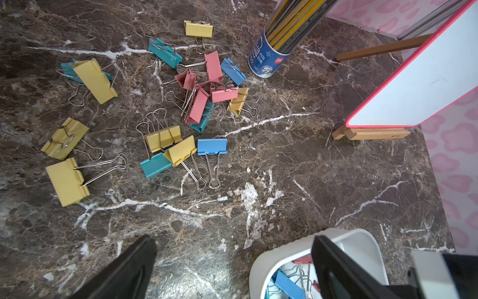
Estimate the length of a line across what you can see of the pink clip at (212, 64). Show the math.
Actual size ≈ 5.5 cm
Opposite edges: (210, 53), (216, 82)
Size in pixels = √((216 - 210)² + (82 - 53)²) = 30 px
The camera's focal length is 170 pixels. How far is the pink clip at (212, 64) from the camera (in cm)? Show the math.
Depth = focal length × actual size / size in pixels = 170 × 5.5 / 30 = 31.2 cm
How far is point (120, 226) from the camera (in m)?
0.233
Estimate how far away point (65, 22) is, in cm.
25.7
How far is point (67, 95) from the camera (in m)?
0.240
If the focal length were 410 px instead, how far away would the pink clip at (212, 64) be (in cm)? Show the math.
Depth = focal length × actual size / size in pixels = 410 × 5.5 / 30 = 75.2 cm
